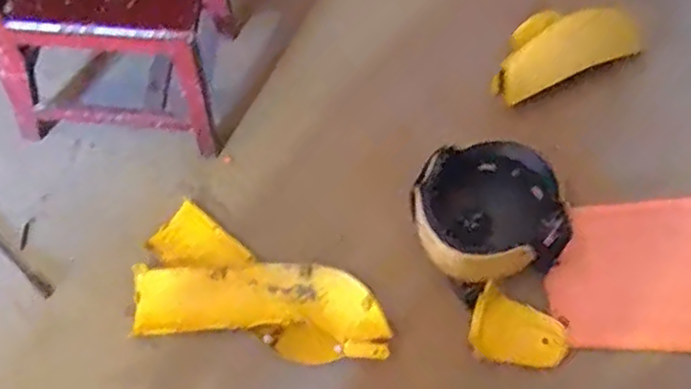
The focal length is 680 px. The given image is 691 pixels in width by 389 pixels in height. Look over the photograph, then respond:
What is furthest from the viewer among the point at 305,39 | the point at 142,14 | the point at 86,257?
the point at 305,39

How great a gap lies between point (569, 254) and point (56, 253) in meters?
0.83

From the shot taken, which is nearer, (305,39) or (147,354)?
(147,354)

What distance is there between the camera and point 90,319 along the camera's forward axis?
3.403ft

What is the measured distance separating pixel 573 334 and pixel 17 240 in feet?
2.93

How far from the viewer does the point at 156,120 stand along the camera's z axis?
42.94 inches

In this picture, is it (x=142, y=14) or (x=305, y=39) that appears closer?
(x=142, y=14)

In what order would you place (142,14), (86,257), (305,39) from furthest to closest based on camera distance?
(305,39) > (86,257) > (142,14)

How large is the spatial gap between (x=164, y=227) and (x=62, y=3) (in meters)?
0.37

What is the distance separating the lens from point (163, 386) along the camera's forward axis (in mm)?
1011

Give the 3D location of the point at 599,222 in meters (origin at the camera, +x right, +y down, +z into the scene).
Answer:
(0.421, 0.047, 1.122)

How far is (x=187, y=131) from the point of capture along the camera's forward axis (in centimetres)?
108.1

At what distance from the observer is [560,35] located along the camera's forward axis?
1.18 metres

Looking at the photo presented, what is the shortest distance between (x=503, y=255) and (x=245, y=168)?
0.44 m

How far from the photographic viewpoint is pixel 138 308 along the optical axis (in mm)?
1034

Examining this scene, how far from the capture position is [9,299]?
3.460 feet

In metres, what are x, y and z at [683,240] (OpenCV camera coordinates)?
(0.548, 0.074, 1.098)

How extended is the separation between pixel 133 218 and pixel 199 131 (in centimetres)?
17.8

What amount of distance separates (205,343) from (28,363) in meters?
0.27

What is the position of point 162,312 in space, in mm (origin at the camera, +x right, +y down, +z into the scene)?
(-280, 180, 1034)

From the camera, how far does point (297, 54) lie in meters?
1.34

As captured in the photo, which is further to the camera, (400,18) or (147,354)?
(400,18)

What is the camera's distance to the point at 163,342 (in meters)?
1.02
